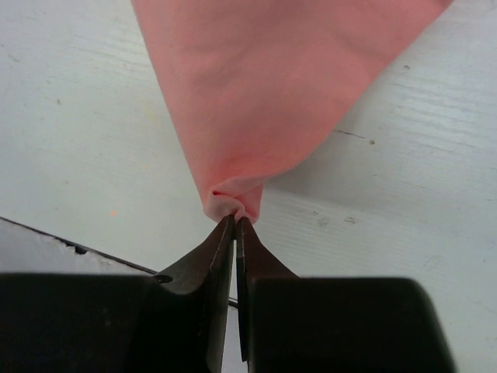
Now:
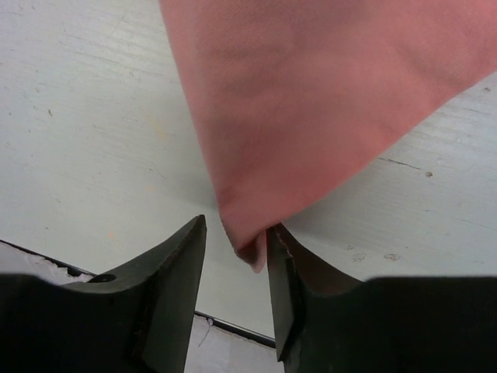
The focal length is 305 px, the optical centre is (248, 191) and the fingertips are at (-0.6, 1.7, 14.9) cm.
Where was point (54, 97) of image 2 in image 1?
[62, 88]
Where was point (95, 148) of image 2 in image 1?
[97, 132]
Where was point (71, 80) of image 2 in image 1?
[76, 73]
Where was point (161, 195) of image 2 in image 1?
[154, 172]
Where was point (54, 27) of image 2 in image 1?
[62, 29]
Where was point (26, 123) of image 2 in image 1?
[38, 112]
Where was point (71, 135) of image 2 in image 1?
[76, 121]
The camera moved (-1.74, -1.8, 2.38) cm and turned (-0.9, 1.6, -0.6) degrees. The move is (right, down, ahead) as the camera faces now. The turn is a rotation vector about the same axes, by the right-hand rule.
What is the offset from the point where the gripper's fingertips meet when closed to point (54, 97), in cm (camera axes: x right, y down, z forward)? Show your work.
In image 1: (62, 88)
Lens distortion: small
With the camera's turn undone = (62, 88) rotated by (0.9, -1.6, 0.6) degrees = (50, 79)
Parallax in y = 79 - 97 = -18 px
Pixels from centre = 79 - 191 = -112 px
Depth = (focal length × move down - pixels from centre × move ahead) / parallax = (305 × (-1.8) - (-112) × 2.38) / (-18) = (-549 - (-266.56)) / (-18) = -282.44 / (-18) = 15.7 cm
Right of the camera = (x - centre x) × depth / focal length = (54 - 248) × 15.7 / 305 = -10.0 cm
Down from the camera = (y - centre y) × depth / focal length = (97 - 191) × 15.7 / 305 = -4.8 cm
From the fingertips = (right, down, depth) - fingertips = (-10.0, -4.8, 15.7) - (-0.6, 1.7, 14.9) = (-9.4, -6.5, 0.8) cm
If I closed now, would that point be between the fingertips? no
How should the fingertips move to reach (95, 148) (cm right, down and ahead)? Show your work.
In image 1: (97, 132)
Lens distortion: small
With the camera's turn undone = (97, 132) rotated by (0.9, -1.6, 0.6) degrees = (86, 124)
Parallax in y = 124 - 148 = -24 px
Pixels from centre = 124 - 191 = -67 px
Depth = (focal length × move down - pixels from centre × move ahead) / parallax = (305 × (-1.8) - (-67) × 2.38) / (-24) = (-549 - (-159.46)) / (-24) = -389.54 / (-24) = 16.2 cm
Right of the camera = (x - centre x) × depth / focal length = (95 - 248) × 16.2 / 305 = -8.1 cm
Down from the camera = (y - centre y) × depth / focal length = (148 - 191) × 16.2 / 305 = -2.3 cm
From the fingertips = (right, down, depth) - fingertips = (-8.1, -2.3, 16.2) - (-0.6, 1.7, 14.9) = (-7.5, -4.0, 1.3) cm
If I closed now, would that point be between the fingertips? no
